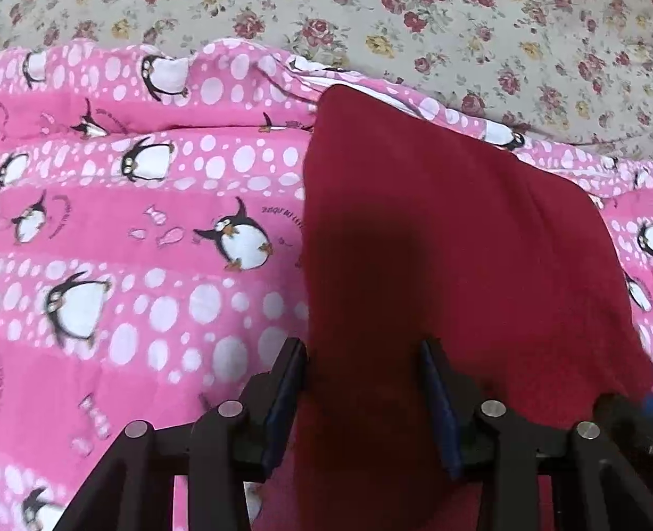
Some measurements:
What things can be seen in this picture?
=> A pink fabric printed with penguins, a dark red cloth, a pale floral fabric or covering, and the black gripper jaws.
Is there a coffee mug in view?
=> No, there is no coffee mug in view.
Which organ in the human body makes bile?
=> The liver
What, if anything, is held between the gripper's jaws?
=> Nothing clearly held; the jaws look open
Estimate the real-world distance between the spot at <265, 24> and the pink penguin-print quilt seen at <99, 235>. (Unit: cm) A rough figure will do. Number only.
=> 22
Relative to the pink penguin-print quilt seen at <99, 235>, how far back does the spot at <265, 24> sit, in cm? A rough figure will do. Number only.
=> 4
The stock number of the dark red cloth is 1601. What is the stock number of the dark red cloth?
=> 1601
